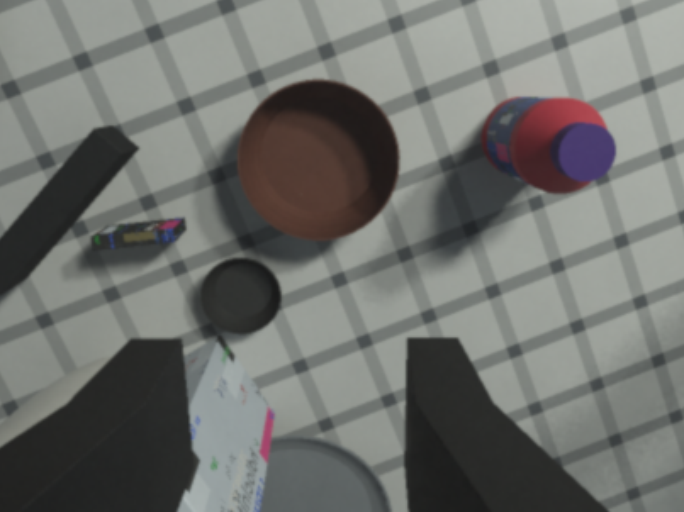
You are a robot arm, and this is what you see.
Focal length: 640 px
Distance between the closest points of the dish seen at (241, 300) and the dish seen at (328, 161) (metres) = 0.033
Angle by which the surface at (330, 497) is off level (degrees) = 0
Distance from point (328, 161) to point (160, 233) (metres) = 0.117
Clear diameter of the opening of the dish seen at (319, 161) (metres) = 0.097
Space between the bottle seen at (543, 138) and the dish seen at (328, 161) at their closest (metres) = 0.061
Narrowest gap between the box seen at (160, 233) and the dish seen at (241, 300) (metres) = 0.029
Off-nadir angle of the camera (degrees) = 15
